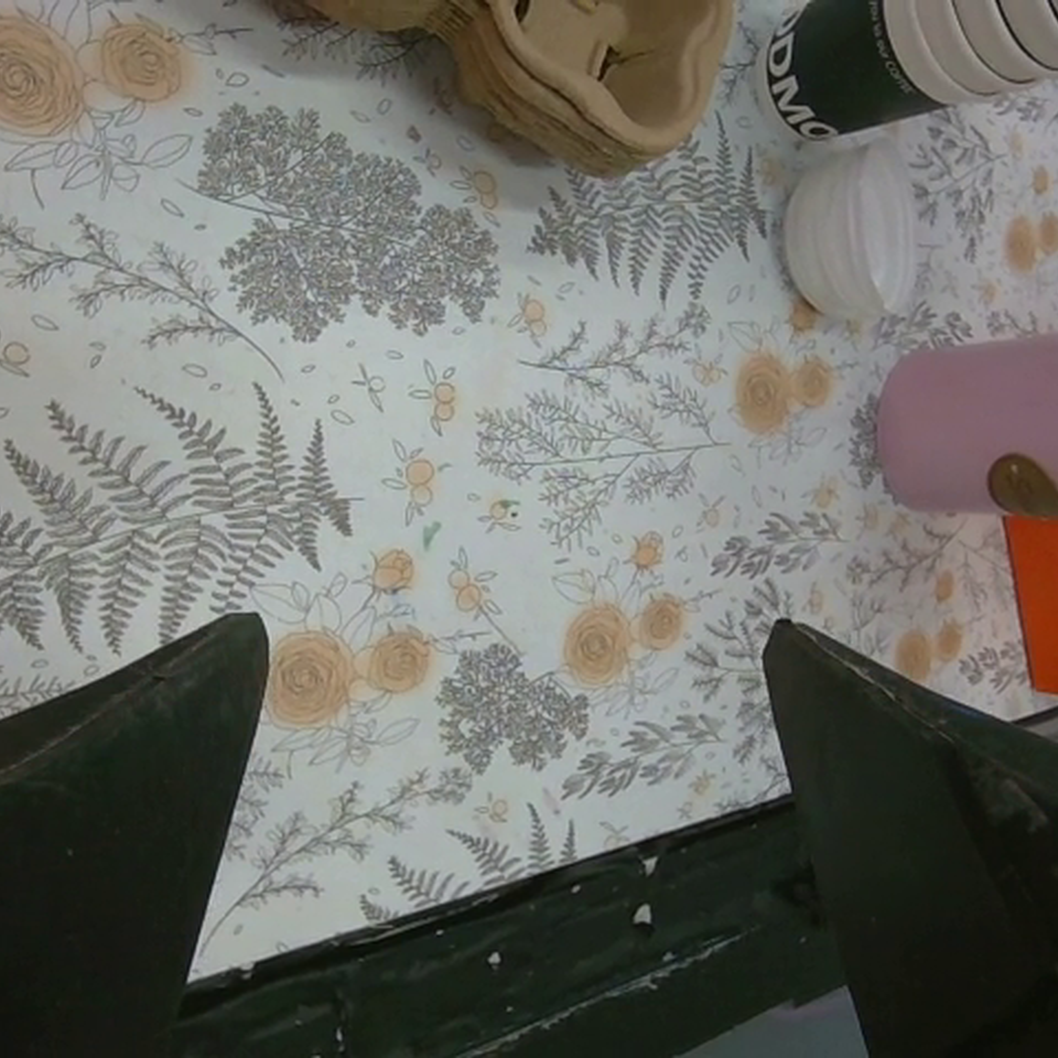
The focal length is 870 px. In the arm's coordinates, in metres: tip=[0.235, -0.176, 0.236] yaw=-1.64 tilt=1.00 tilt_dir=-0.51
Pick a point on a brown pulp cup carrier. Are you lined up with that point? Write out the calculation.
Brown pulp cup carrier: at (578, 100)
Spot straight below the gripper: (207, 574)
Error right in the picture ≈ 0.112 m
Error up in the picture ≈ 0.177 m
Picture right, in the arm's axes = (cos(yaw), sin(yaw)) = (cos(-1.64), sin(-1.64)) = (-0.069, -0.998)
Picture up, in the arm's axes = (-sin(yaw), cos(yaw)) = (0.998, -0.069)
Move = error right × picture right + error up × picture up = 0.112 × (-0.069, -0.998) + 0.177 × (0.998, -0.069) = (0.169, -0.124) m
Target = tip + move = (0.235, -0.176) + (0.169, -0.124) = (0.404, -0.300) m
Length of the move = √(0.169² + (-0.124)²) = 0.210 m
Lined up (within 0.02 m)? 0.210 ≥ 0.02, so no
